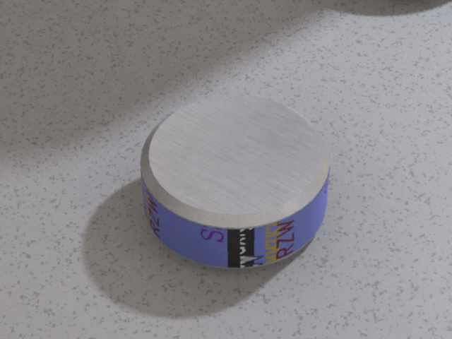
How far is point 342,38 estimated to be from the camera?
631 mm

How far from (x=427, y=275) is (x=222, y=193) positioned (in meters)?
0.10

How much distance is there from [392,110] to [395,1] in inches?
3.65

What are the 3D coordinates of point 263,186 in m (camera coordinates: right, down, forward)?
(0.016, 0.007, 0.503)

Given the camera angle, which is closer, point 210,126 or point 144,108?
point 210,126

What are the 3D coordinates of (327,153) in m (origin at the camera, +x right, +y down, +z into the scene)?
(0.046, -0.007, 0.521)

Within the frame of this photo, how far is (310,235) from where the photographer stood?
1.701ft

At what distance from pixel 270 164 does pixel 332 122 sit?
0.08 metres

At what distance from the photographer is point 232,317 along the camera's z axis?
0.50 metres

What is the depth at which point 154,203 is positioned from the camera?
1.665 feet

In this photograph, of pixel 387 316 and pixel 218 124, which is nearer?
pixel 387 316

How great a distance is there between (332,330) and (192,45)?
20.4cm

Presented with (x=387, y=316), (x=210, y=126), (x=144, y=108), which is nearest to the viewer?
(x=387, y=316)

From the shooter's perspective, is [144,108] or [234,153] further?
[144,108]

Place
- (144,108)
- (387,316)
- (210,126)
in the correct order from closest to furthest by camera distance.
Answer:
(387,316)
(210,126)
(144,108)

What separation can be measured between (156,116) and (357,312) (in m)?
0.16

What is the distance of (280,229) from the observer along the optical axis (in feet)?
1.64

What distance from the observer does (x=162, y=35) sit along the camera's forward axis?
0.64 m

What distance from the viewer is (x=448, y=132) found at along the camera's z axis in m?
0.58

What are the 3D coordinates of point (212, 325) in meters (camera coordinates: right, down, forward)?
(-0.006, 0.066, 0.493)

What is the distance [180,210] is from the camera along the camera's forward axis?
19.54 inches

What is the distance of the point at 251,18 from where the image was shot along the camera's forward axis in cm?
64.5

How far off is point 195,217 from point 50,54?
17.5 centimetres
